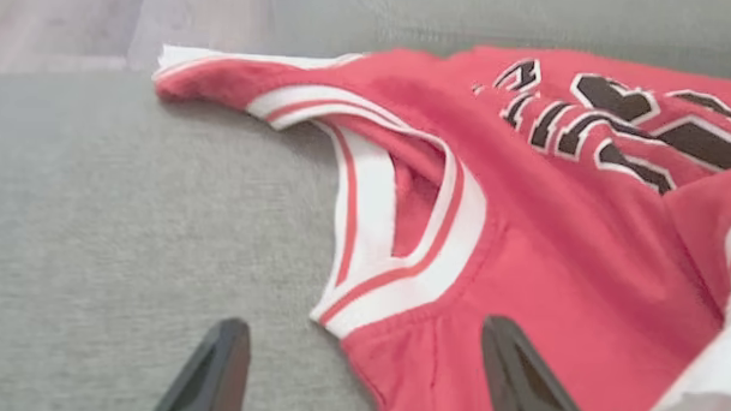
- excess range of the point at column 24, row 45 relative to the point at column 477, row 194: 0.865 m
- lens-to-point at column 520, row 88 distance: 0.283 m
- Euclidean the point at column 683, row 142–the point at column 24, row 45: 1.145 m
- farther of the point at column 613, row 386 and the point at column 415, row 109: the point at column 415, row 109
